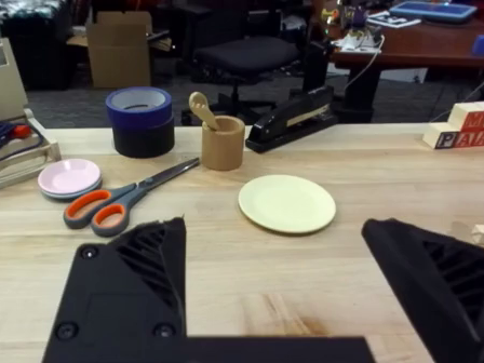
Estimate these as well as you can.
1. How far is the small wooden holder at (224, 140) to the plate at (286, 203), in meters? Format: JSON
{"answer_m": 0.117}
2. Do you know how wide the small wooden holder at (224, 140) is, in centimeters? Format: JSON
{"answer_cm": 5.6}
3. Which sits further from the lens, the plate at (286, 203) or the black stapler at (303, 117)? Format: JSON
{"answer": "black stapler"}
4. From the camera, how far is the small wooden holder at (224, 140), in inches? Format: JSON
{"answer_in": 20.5}
